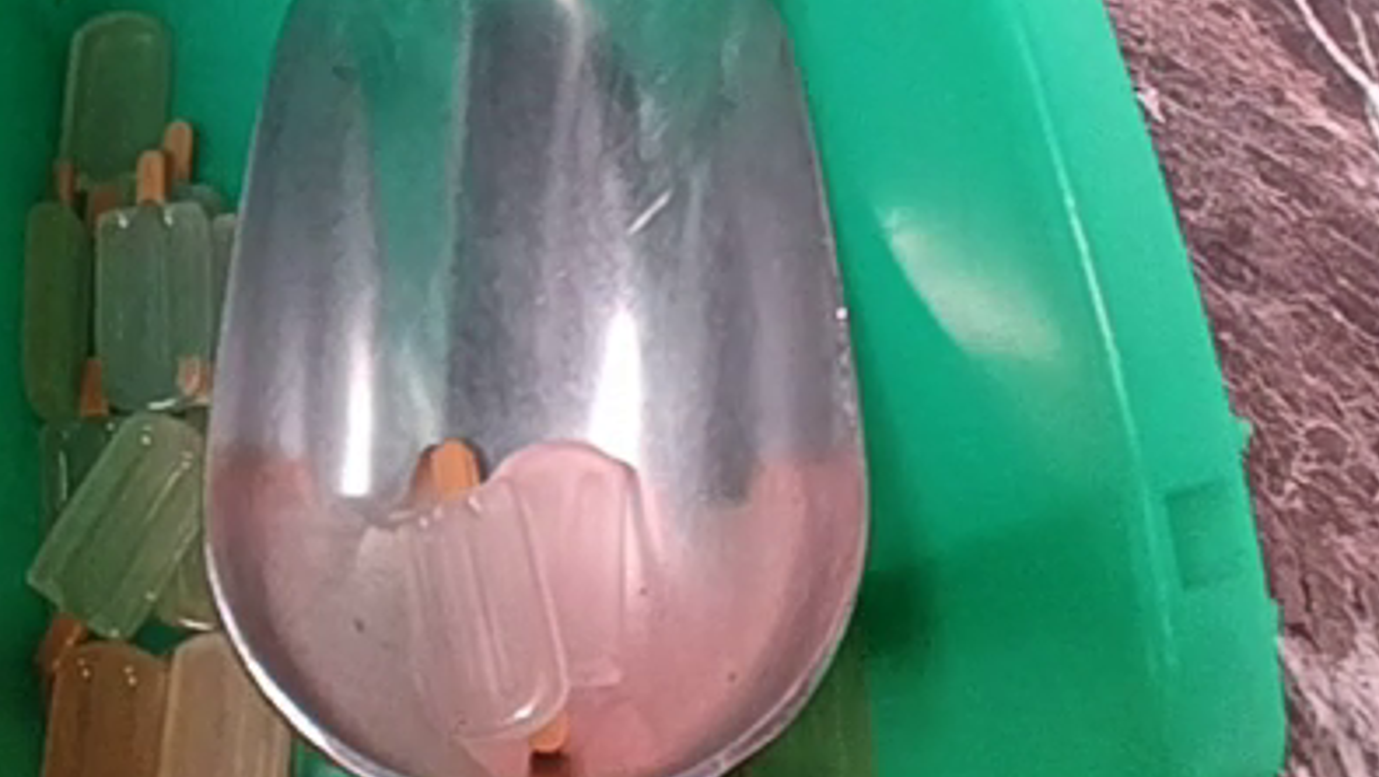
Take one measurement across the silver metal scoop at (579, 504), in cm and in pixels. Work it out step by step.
True span ≈ 5.8 cm
Opposite edges: (211, 504), (866, 504)
Apparent span = 866 - 211 = 655 px
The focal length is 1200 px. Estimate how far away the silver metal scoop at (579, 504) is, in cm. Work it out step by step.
Distance from the camera = focal length * true span / apparent span = 1200 * 5.8 / 655 = 10.6 cm
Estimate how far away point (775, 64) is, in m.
0.126
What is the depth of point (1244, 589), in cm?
7.2
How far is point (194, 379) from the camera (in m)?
0.148
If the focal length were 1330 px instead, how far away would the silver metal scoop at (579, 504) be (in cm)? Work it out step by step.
Distance from the camera = focal length * true span / apparent span = 1330 * 5.8 / 655 = 11.8 cm
